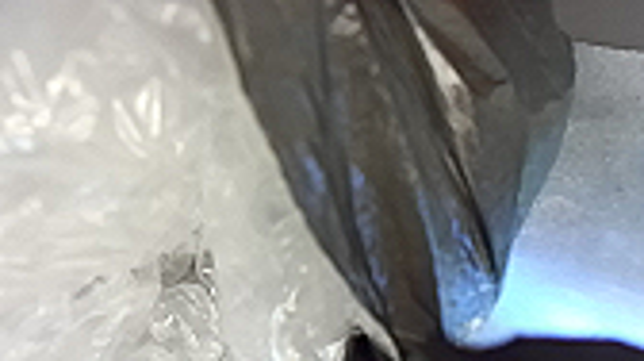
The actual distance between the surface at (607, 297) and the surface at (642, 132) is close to 0.45 m.
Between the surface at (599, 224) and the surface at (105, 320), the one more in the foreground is the surface at (105, 320).
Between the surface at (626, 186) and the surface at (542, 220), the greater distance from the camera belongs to the surface at (626, 186).
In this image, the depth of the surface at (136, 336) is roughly 0.19 m.
